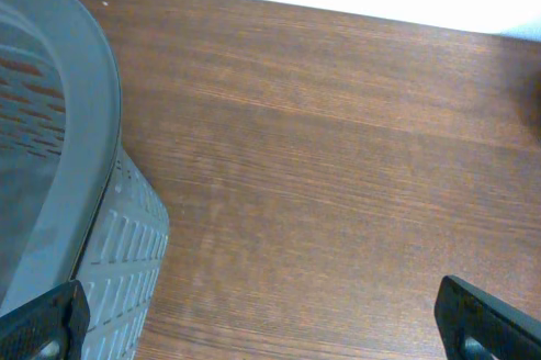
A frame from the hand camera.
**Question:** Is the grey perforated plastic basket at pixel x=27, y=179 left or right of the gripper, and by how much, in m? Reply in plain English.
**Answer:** About 0.257 m to the left.

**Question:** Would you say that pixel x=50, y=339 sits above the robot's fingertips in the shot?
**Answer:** No.

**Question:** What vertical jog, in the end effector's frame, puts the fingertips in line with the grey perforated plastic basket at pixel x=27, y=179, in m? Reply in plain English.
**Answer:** It's 0.103 m down.

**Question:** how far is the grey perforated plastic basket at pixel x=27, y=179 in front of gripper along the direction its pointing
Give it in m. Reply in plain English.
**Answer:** Something like 0.270 m.

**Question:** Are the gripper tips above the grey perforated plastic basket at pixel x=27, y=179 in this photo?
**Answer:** No.

